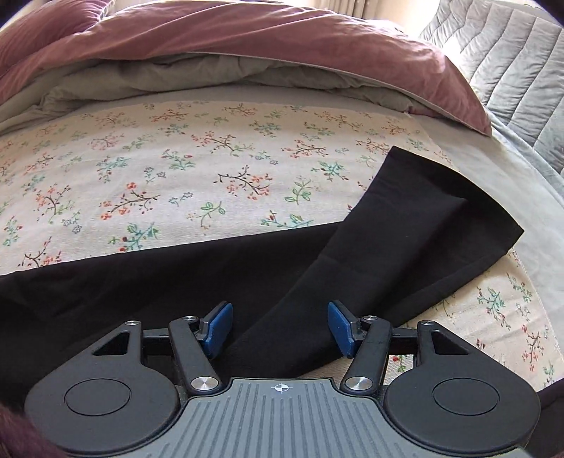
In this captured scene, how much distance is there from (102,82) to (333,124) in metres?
0.436

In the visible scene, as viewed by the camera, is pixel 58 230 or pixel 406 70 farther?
pixel 406 70

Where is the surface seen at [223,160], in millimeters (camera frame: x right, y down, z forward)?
(-64, -86, 264)

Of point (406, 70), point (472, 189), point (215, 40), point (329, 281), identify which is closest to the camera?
point (329, 281)

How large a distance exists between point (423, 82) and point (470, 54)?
704 millimetres

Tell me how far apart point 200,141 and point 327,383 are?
298 mm

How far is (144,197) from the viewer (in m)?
0.211

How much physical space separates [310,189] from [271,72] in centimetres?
34.5

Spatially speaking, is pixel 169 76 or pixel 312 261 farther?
pixel 169 76

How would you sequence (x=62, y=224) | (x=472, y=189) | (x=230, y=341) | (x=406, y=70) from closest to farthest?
(x=230, y=341), (x=62, y=224), (x=472, y=189), (x=406, y=70)

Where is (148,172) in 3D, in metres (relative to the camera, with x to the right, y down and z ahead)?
(-0.137, -0.071, 0.235)

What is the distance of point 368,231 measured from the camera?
0.179 meters

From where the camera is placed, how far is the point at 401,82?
0.447 m

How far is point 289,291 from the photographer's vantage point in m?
0.149

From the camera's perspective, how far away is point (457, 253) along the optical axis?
0.650 feet

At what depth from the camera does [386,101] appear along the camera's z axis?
479 millimetres

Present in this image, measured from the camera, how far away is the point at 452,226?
208 mm

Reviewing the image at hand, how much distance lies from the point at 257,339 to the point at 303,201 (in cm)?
14.6

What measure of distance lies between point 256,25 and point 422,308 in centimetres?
50.9

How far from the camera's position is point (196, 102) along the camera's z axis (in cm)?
37.0

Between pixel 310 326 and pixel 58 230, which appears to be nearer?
pixel 310 326

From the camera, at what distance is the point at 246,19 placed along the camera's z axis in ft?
1.167

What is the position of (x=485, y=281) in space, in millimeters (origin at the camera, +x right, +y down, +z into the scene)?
(202, 39, 204)
